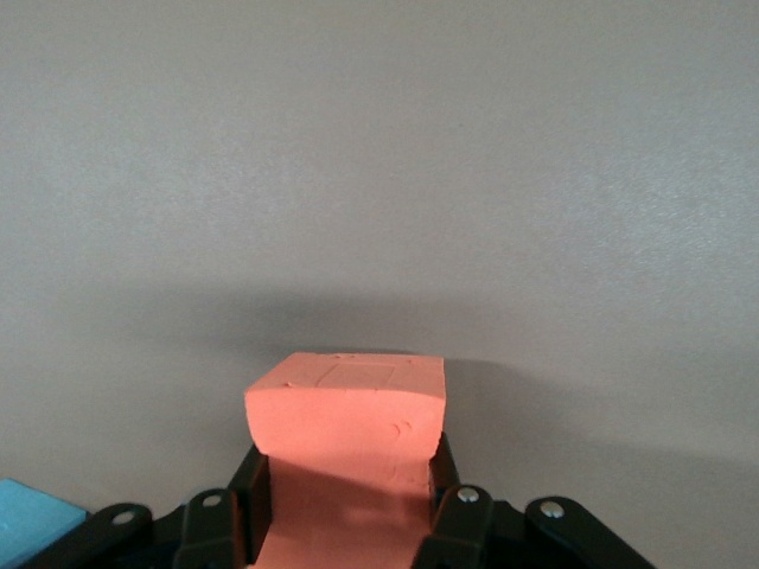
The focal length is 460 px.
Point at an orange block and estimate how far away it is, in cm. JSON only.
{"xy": [346, 426], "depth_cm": 13.0}
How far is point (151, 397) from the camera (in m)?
0.255
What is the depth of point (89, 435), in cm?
26.5
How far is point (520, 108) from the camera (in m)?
0.207
